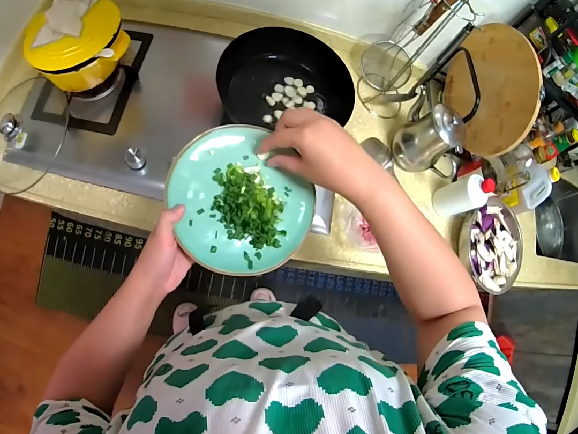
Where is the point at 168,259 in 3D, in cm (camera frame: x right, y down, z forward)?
(-14.8, 5.4, 38.9)

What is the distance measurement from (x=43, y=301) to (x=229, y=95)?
124.0cm

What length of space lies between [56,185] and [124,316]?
411mm

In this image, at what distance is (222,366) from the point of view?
0.299 m

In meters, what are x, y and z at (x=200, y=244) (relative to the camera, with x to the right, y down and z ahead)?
(-0.113, 0.036, 0.414)

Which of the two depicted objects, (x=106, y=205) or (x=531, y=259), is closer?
(x=106, y=205)

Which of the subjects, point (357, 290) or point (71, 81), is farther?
point (357, 290)

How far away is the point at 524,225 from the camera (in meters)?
0.913

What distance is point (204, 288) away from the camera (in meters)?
1.422

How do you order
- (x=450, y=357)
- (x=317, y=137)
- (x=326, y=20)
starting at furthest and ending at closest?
(x=326, y=20)
(x=317, y=137)
(x=450, y=357)

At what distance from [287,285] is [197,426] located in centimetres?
129.1

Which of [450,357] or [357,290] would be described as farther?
[357,290]

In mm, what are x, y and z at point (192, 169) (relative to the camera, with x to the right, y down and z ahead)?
(-126, -61, 416)

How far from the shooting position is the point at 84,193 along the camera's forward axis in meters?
0.588

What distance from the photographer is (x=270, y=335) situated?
38.3 centimetres

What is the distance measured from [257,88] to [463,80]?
532 mm

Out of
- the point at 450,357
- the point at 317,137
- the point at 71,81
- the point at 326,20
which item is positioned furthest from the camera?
the point at 326,20

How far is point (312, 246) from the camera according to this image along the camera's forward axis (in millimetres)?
708

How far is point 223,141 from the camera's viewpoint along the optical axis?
428 mm

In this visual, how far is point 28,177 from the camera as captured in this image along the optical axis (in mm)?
530

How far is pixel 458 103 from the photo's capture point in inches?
29.50

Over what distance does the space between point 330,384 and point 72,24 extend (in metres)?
0.657

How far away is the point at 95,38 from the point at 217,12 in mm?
375
